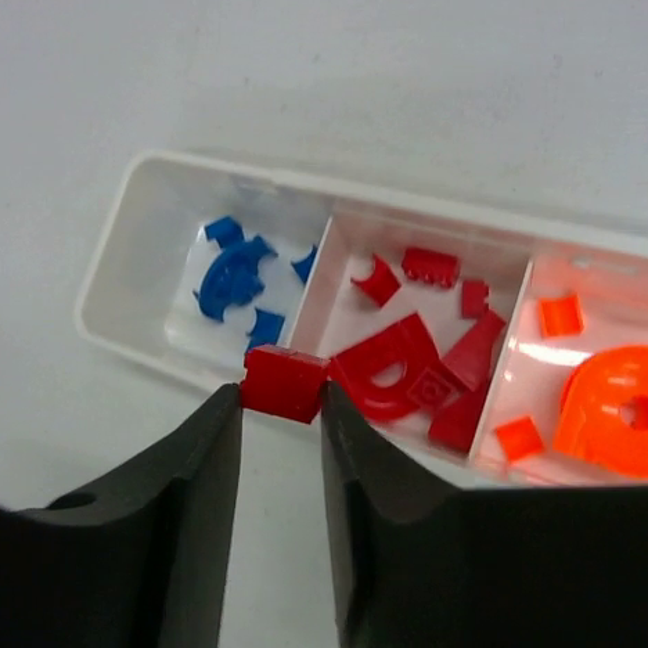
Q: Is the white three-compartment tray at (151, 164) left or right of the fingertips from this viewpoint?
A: left
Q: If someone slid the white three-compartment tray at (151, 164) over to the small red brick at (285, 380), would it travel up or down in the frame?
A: down
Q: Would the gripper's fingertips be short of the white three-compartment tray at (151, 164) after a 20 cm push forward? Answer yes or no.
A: No.
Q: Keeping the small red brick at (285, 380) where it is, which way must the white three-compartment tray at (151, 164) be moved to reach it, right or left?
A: right
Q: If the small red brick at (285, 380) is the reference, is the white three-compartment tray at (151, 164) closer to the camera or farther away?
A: farther
